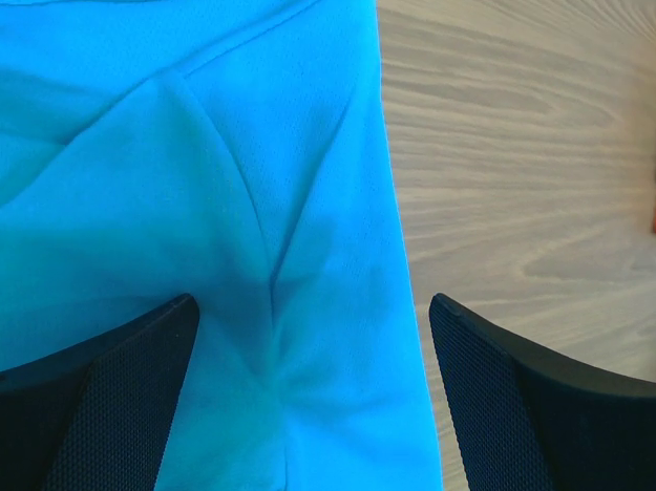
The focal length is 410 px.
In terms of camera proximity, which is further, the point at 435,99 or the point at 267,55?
the point at 435,99

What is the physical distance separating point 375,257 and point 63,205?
0.122 m

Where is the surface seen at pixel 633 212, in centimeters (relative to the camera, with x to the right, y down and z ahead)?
(22.9, -2.5, 30.4)

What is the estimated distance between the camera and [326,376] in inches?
7.06

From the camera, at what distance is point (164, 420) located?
0.119 meters

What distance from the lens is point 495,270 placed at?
0.775ft

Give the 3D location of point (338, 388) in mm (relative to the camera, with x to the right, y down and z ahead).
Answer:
(5, 64, 183)

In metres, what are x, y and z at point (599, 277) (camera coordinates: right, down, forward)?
(0.197, 0.023, 0.294)

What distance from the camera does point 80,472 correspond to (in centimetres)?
8.0

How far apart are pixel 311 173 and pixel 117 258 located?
0.256 ft

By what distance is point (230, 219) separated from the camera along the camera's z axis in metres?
0.151

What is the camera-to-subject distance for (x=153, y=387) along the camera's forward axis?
11.2 centimetres

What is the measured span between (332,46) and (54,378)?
0.482ft

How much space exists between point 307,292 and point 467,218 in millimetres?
101

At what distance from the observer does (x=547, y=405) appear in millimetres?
69

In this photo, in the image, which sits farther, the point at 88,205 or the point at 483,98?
the point at 483,98

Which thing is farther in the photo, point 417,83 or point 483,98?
point 483,98

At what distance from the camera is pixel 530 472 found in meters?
0.076

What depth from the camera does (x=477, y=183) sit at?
0.718ft

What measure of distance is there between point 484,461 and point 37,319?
0.136m

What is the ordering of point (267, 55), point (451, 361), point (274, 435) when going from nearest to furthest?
1. point (451, 361)
2. point (267, 55)
3. point (274, 435)

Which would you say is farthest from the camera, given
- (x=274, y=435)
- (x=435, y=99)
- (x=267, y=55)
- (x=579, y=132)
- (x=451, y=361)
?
(x=579, y=132)

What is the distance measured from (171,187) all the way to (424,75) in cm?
12.6
